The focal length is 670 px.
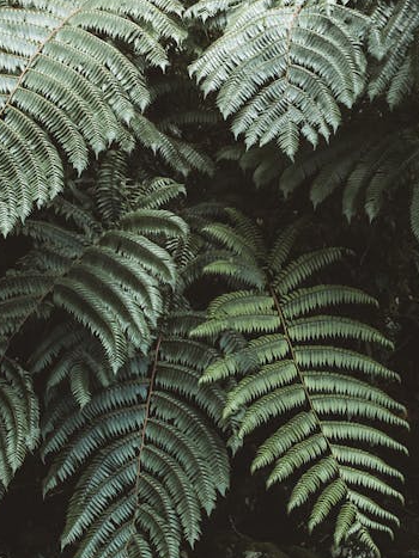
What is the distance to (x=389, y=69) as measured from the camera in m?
2.35

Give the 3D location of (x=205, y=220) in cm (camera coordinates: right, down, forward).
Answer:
(-2, -24, 271)

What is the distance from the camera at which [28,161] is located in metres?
2.07

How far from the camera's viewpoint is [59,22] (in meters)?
2.30

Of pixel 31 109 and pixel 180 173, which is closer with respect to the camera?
pixel 31 109

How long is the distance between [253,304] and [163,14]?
1090 mm

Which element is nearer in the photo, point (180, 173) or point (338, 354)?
point (338, 354)

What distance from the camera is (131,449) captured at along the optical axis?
2.32m

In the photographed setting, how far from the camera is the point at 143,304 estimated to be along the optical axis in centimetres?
223

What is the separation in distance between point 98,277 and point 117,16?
0.93 m

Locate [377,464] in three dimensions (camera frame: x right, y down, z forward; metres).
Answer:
(0.55, 0.61, 2.22)

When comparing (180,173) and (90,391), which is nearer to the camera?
(90,391)

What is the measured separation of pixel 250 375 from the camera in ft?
7.72

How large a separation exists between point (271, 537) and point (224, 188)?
160cm

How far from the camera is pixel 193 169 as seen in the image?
294 cm

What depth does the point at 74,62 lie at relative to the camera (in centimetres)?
222

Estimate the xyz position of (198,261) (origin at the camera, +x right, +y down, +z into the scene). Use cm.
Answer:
(-5, -7, 256)

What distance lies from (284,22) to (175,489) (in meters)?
1.65

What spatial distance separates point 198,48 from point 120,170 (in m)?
0.55

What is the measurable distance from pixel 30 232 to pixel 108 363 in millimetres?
559

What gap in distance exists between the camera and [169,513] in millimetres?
2229
